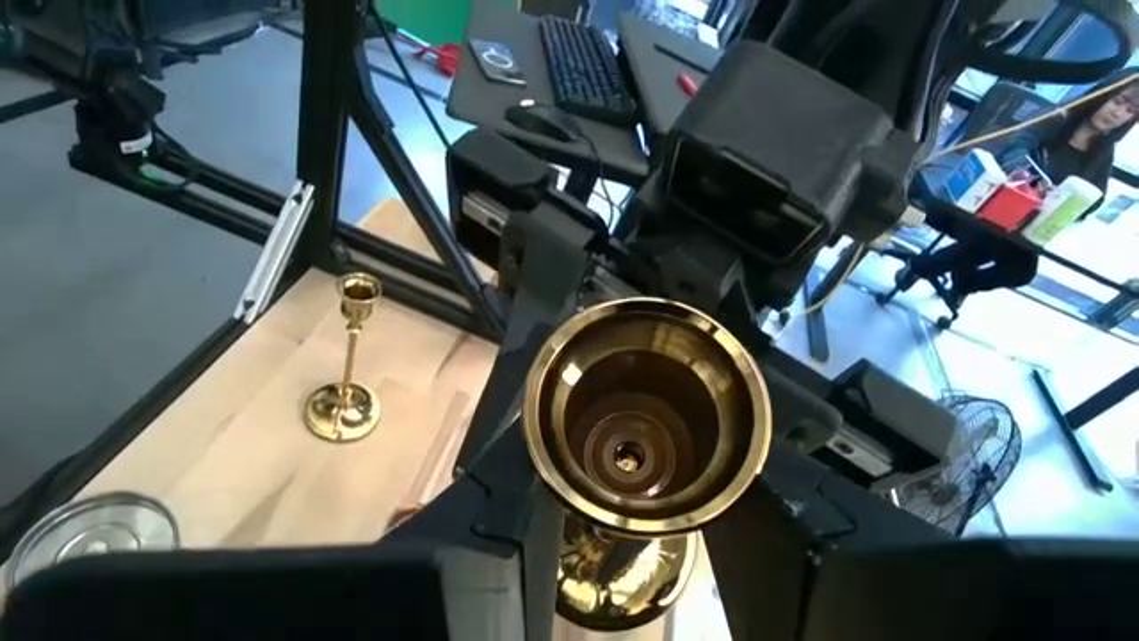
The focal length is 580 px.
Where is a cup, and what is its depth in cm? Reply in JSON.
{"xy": [650, 419], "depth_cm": 9.6}
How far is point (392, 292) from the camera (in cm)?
66.7
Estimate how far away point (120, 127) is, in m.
0.618
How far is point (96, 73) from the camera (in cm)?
57.7
